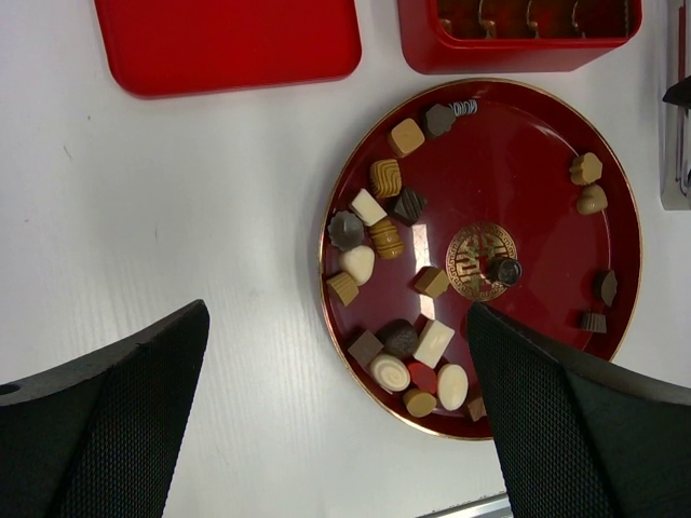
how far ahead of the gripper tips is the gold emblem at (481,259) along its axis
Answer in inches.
6.2 inches
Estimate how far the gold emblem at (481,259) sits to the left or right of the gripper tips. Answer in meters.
0.123 meters right
